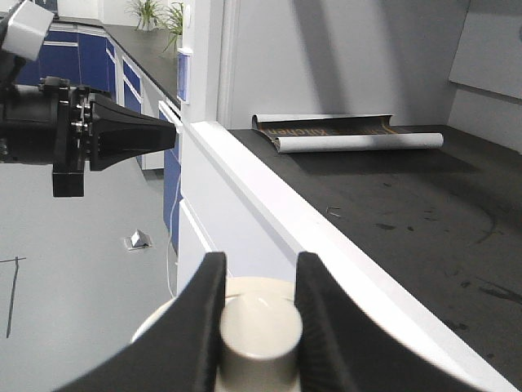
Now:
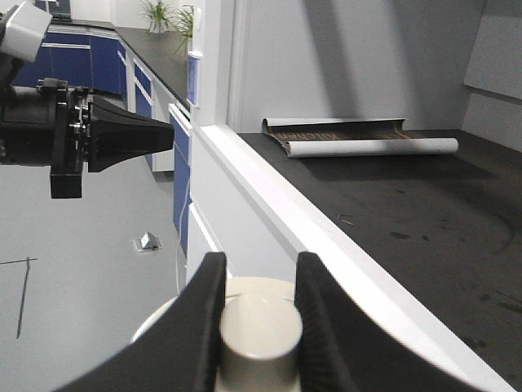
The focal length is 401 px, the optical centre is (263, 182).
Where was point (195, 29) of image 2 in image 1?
[185, 27]
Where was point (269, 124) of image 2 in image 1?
[259, 120]
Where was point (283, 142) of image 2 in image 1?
[273, 138]
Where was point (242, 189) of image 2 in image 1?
[233, 184]
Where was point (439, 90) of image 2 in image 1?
[425, 86]
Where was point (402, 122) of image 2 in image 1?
[389, 117]
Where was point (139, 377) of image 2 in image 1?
on the gripper
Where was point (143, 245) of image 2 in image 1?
[133, 243]
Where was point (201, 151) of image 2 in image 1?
[192, 148]
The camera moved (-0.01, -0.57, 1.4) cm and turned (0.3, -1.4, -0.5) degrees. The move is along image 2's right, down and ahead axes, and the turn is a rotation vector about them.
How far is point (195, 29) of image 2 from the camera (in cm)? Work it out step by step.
In image 1: (185, 27)
Lens distortion: small
Corrected for the turn = (185, 27) rotated by (-0.3, 1.4, 0.5) degrees = (197, 29)
Parallax in x = 197 − 195 = 2 px, too small to triangulate
Depth ≈ 91.2 cm
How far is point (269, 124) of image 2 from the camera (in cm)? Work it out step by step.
In image 1: (259, 120)
Lens distortion: small
Corrected for the turn = (259, 120) rotated by (-0.3, 1.4, 0.5) degrees = (269, 122)
Parallax in y = 122 − 124 = -2 px, too small to triangulate
Depth ≈ 93.1 cm
